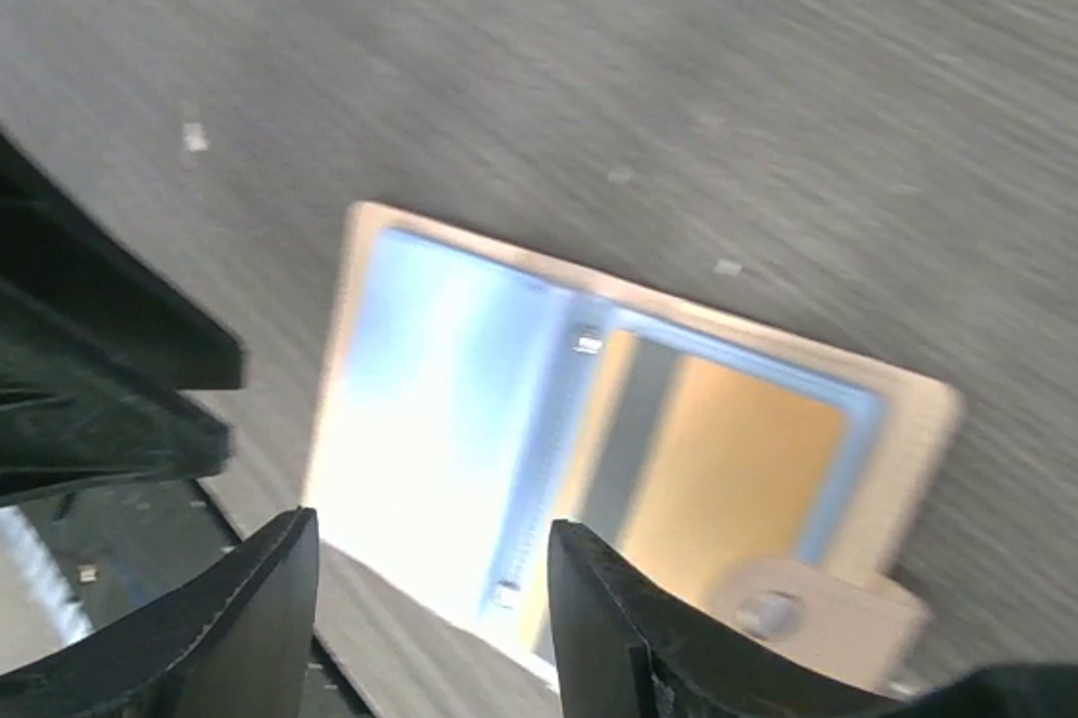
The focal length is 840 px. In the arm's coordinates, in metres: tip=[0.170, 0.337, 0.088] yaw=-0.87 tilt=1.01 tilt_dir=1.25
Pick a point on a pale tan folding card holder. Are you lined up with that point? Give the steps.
Pale tan folding card holder: at (547, 394)
Spot straight below the gripper: (604, 495)
Error right in the image: about -0.015 m
Error up in the image: about 0.024 m
Image right, in the arm's axes = (cos(yaw), sin(yaw)) = (cos(-0.87), sin(-0.87)) = (0.645, -0.764)
Image up, in the arm's axes = (-sin(yaw), cos(yaw)) = (0.764, 0.645)
Move = error right * image right + error up * image up = -0.015 * (0.645, -0.764) + 0.024 * (0.764, 0.645) = (0.009, 0.027) m
New position = tip + move = (0.170, 0.337) + (0.009, 0.027) = (0.179, 0.364) m
Length of the move = sqrt(0.009^2 + 0.027^2) = 0.028 m
Lined up (within 0.02 m)? 0.028 >= 0.02, so no
